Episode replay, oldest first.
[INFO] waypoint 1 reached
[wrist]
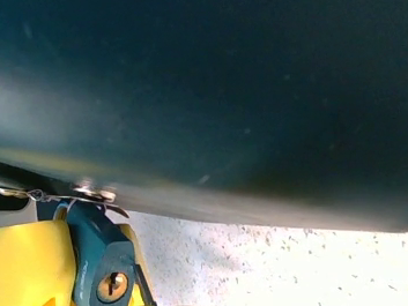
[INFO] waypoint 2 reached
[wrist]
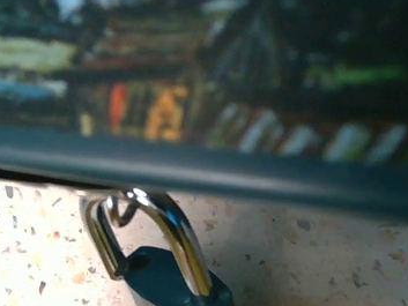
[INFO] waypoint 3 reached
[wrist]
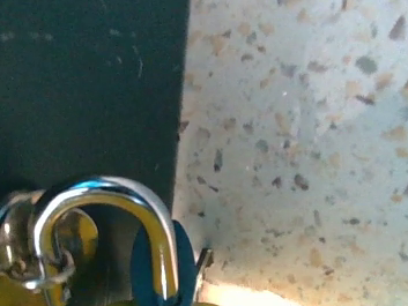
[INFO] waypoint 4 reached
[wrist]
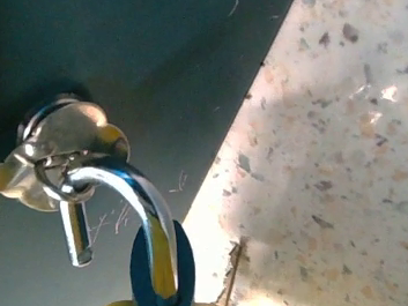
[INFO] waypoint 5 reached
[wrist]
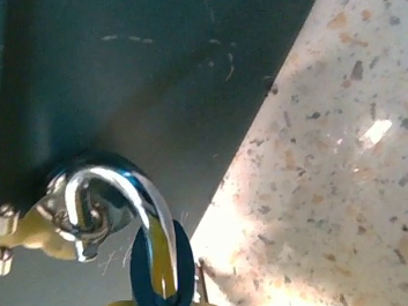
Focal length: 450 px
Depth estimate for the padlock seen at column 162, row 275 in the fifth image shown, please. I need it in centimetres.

~7.2 cm

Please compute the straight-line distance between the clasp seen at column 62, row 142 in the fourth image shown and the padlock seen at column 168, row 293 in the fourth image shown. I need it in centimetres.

~2.9 cm

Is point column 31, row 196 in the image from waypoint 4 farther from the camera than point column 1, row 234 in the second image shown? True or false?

false

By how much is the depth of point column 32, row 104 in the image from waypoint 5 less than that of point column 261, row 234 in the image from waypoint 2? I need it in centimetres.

3.8 cm

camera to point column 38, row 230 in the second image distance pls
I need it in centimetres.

~12.1 cm

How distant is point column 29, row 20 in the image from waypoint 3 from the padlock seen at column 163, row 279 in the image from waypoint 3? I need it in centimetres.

~4.6 cm

